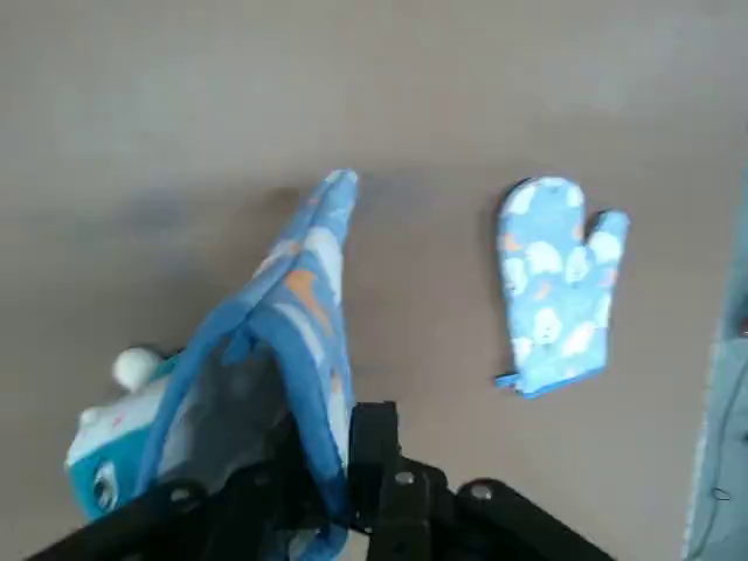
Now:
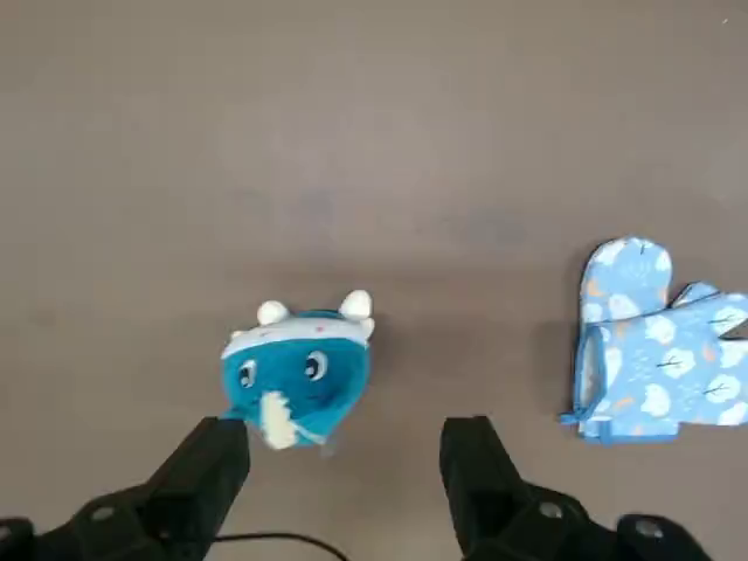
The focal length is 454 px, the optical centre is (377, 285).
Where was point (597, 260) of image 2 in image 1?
[511, 210]
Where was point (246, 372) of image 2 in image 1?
[103, 485]
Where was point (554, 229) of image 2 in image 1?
[459, 182]
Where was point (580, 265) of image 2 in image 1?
[492, 218]
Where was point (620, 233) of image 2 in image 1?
[528, 173]
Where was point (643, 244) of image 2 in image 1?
[554, 183]
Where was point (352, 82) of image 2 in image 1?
[163, 23]
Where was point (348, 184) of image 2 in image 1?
[194, 170]
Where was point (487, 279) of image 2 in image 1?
[395, 255]
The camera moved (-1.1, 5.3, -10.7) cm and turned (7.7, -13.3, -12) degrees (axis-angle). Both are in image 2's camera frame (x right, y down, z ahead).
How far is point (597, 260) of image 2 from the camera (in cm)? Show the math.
In image 1: (511, 210)
Lens distortion: small
Corrected for the turn = (511, 210) rotated by (-7.7, 13.3, 12) degrees = (642, 311)
Shift in y = 311 - 260 = 51 px
Pixels from centre = 311 - 285 = 26 px
Depth = (focal length * move down - pixels from centre * move ahead) / shift = (454 * 5.3 - 26 * (-10.7)) / 51 = (2406.2 - (-278.2)) / 51 = 2684.4 / 51 = 52.6 cm
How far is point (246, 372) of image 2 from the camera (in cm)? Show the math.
In image 1: (103, 485)
Lens distortion: small
Corrected for the turn = (103, 485) rotated by (-7.7, 13.3, 12) degrees = (181, 485)
Shift in y = 485 - 372 = 113 px
Pixels from centre = 485 - 285 = 200 px
Depth = (focal length * move down - pixels from centre * move ahead) / shift = (454 * 5.3 - 200 * (-10.7)) / 113 = (2406.2 - (-2140)) / 113 = 4546.2 / 113 = 40.2 cm
